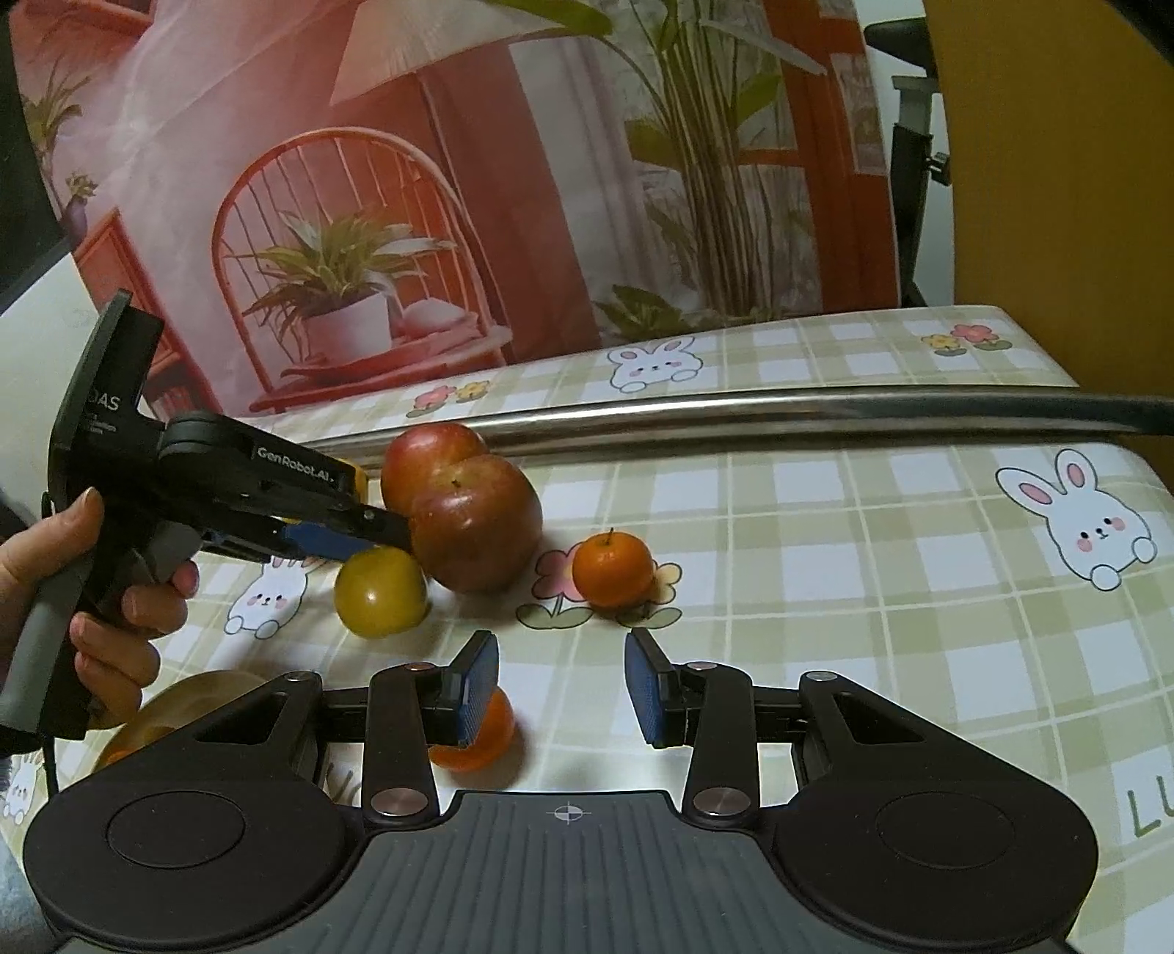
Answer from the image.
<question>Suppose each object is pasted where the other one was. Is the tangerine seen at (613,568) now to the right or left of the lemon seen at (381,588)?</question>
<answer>left</answer>
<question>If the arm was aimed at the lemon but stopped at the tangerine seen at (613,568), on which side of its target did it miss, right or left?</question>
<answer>right</answer>
